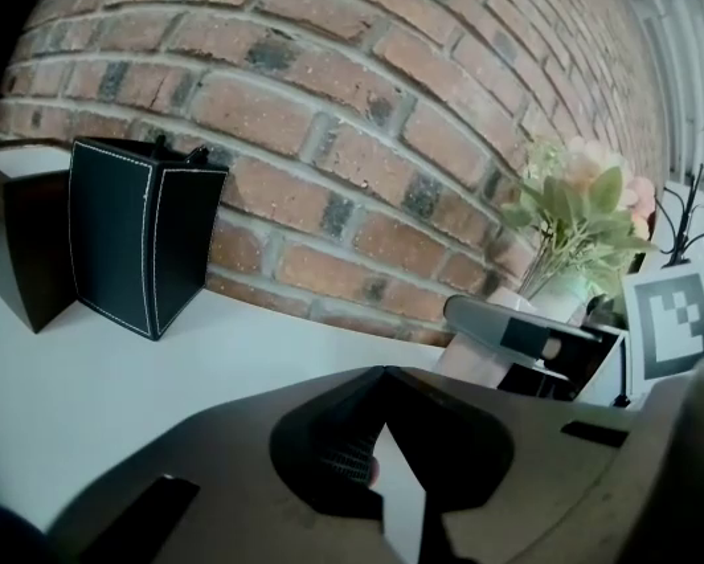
Q: Estimate the camera's range to pixel [395, 147]. In inches, please.
A: 6.2
Q: At what distance from the camera does pixel [499, 135] appear? In inches, please.
A: 6.2
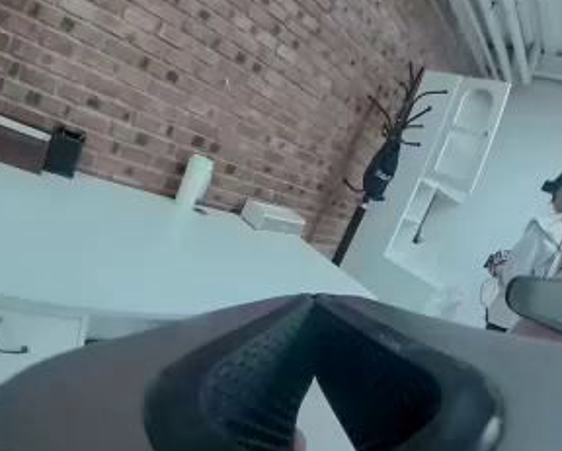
Q: Estimate the camera's range to pixel [523, 192]. In inches, please.
A: 82.3
Q: At what distance from the camera does pixel [268, 161] appear? In inches, please.
A: 49.4
